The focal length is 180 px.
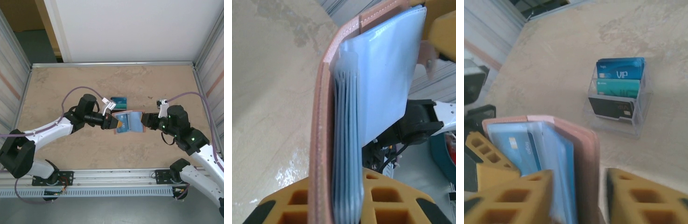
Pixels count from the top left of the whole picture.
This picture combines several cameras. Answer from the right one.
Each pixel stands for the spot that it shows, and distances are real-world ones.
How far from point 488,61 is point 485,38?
0.09m

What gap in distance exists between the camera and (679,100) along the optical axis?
307mm

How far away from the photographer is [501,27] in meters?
0.81

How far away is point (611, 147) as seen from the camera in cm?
33.9

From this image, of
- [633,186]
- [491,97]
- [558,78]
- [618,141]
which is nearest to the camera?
[633,186]

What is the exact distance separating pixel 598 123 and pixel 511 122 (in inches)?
9.18

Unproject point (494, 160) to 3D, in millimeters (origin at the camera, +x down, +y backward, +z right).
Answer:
(47, -180, -79)

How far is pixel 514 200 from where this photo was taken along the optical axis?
74 mm

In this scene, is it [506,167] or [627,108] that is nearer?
[506,167]

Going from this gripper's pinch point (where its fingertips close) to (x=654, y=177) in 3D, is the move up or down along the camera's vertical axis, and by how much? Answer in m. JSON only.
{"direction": "down", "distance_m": 0.066}

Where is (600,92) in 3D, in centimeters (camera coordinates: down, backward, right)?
(-3.8, -35.1, 4.6)

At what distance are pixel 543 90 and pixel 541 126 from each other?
1.295ft

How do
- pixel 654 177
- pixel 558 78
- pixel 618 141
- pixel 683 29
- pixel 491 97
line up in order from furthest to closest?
pixel 491 97 > pixel 558 78 > pixel 683 29 > pixel 618 141 > pixel 654 177

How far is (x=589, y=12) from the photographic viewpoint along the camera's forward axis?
0.58 metres

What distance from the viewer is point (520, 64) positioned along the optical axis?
2.249ft

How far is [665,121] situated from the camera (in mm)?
305

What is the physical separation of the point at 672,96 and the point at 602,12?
1.205 ft

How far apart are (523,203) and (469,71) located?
148 millimetres

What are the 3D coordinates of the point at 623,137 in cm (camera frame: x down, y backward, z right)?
(4.6, -33.5, 8.7)

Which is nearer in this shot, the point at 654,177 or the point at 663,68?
the point at 654,177

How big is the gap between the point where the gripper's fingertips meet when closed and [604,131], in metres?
0.27

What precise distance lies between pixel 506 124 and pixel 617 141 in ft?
0.73

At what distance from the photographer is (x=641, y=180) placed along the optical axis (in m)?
0.08

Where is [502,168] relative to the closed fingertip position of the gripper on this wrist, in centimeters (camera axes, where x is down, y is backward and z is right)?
(1.9, -7.7, -7.1)

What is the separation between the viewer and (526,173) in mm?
173

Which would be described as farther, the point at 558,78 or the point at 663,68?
the point at 558,78

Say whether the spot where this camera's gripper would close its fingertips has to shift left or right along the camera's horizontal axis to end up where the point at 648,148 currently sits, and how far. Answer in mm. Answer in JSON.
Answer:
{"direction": "right", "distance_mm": 118}
